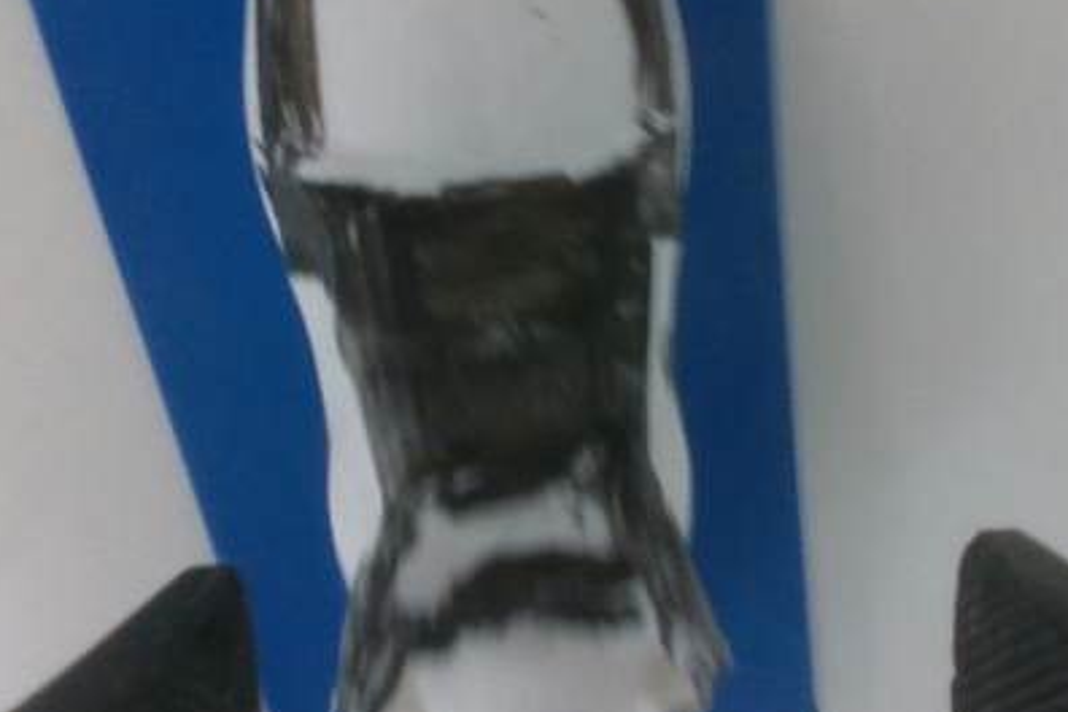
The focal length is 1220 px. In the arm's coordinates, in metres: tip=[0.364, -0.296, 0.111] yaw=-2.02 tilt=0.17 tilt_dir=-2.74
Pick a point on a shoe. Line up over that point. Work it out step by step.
Shoe: pixel (489, 333)
Spot straight below the gripper: (617, 565)
Error right in the picture ≈ -0.011 m
Error up in the picture ≈ 0.023 m
Picture right, in the arm's axes = (cos(yaw), sin(yaw)) = (cos(-2.02), sin(-2.02)) = (-0.434, -0.901)
Picture up, in the arm's axes = (-sin(yaw), cos(yaw)) = (0.901, -0.434)
Move = error right * picture right + error up * picture up = -0.011 * (-0.434, -0.901) + 0.023 * (0.901, -0.434) = (0.025, 0.000) m
New position = tip + move = (0.364, -0.296) + (0.025, 0.000) = (0.389, -0.296) m
Length of the move = sqrt(0.025^2 + 0.000^2) = 0.025 m
Lined up before moving (within 0.02 m)? 0.025 >= 0.02, so no
